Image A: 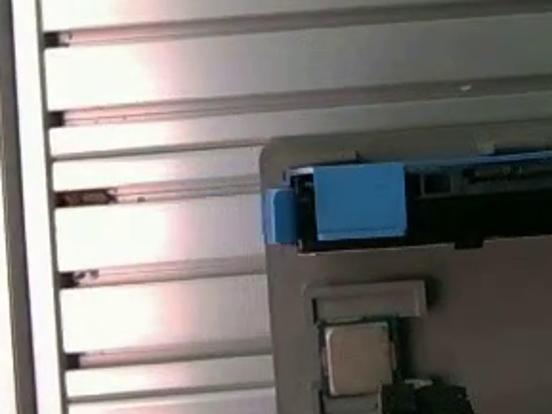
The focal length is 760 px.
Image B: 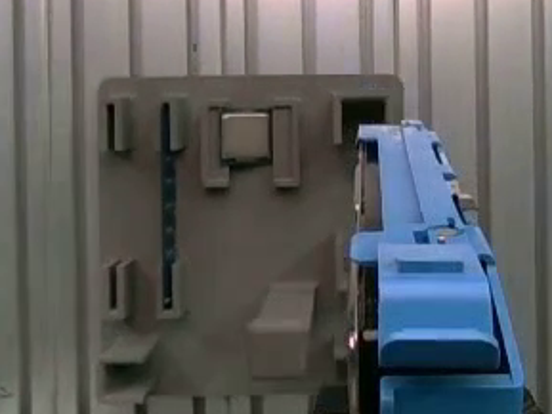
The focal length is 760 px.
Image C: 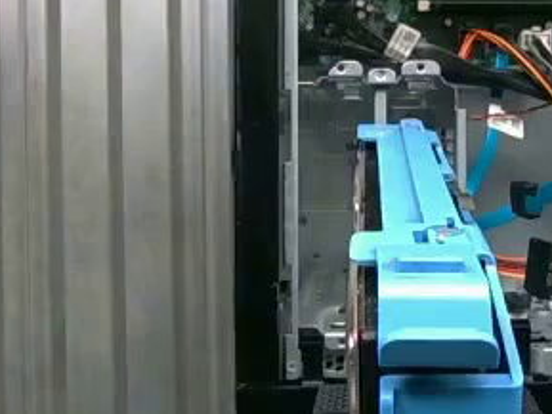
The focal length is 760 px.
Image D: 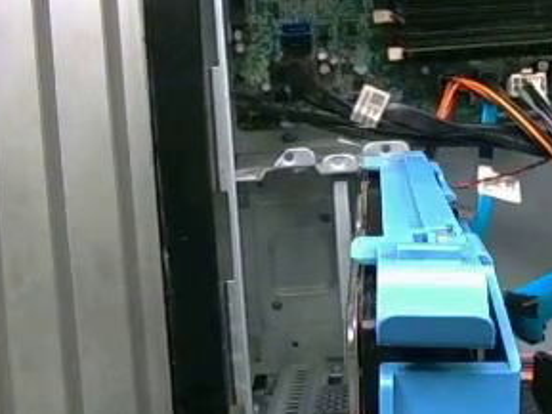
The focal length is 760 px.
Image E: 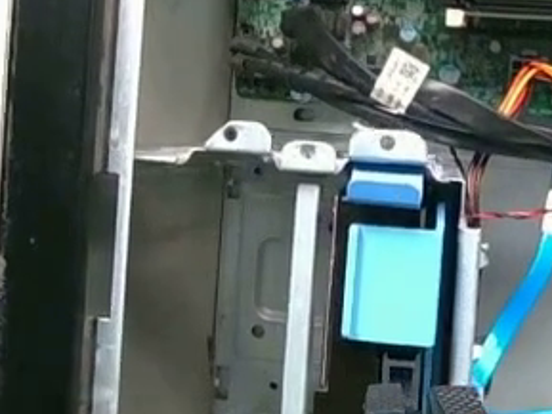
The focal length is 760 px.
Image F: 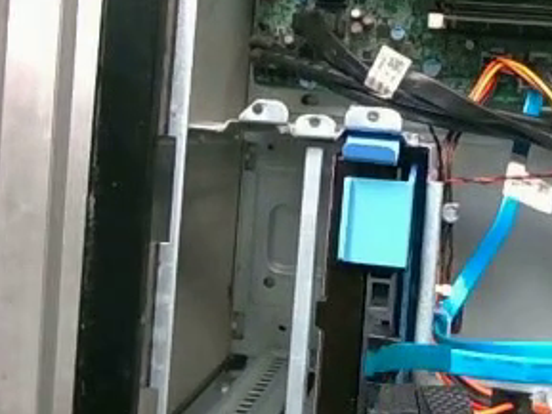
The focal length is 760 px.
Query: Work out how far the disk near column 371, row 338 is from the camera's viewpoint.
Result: 24.1 cm
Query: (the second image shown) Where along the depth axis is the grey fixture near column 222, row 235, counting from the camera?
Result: 53.1 cm
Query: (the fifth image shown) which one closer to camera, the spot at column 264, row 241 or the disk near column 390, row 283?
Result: the disk near column 390, row 283
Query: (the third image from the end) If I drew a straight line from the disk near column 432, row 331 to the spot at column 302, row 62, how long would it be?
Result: 32.5 cm
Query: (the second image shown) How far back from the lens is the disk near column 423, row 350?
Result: 10.8 cm
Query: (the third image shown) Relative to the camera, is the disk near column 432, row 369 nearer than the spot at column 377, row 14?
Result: yes
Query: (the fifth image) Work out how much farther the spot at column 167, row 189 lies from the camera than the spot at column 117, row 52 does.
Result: 9.8 cm
